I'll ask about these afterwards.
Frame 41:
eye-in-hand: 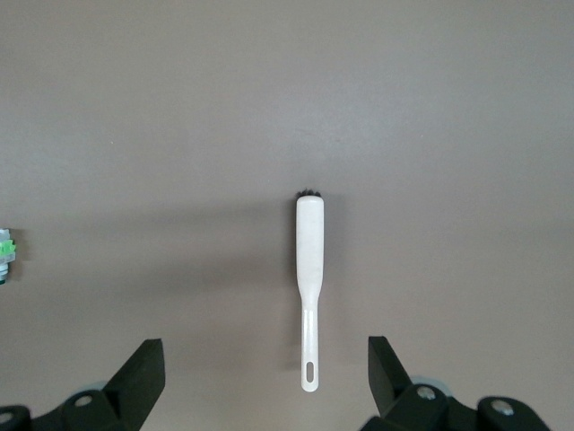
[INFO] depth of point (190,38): 49.1 cm
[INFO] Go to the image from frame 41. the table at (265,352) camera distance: 57.3 cm
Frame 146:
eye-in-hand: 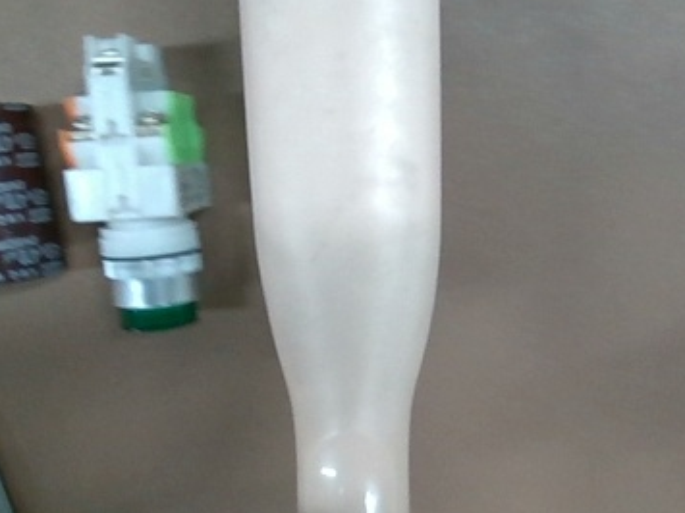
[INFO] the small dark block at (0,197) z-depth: 22.8 cm
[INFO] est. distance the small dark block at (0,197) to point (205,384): 8.4 cm
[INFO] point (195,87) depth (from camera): 23.5 cm
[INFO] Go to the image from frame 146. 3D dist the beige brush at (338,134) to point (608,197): 12.9 cm
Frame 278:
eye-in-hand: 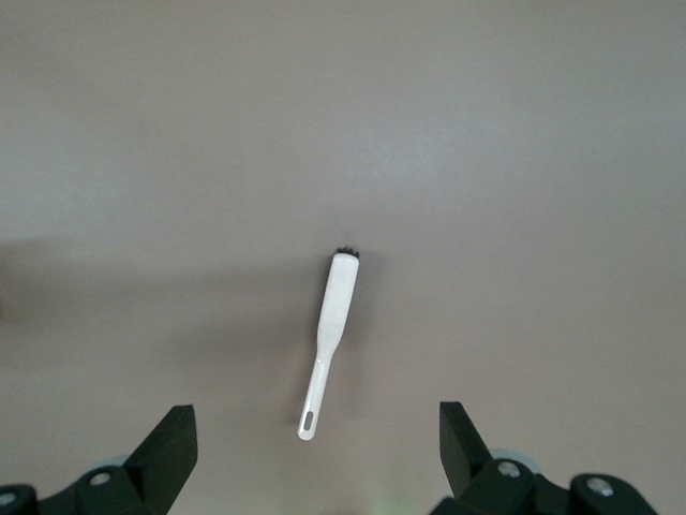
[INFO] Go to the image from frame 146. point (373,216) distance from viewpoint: 13.5 cm
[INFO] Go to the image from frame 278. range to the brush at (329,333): 62.1 cm
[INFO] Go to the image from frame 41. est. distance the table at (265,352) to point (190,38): 49.6 cm
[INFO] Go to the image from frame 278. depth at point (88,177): 63.5 cm
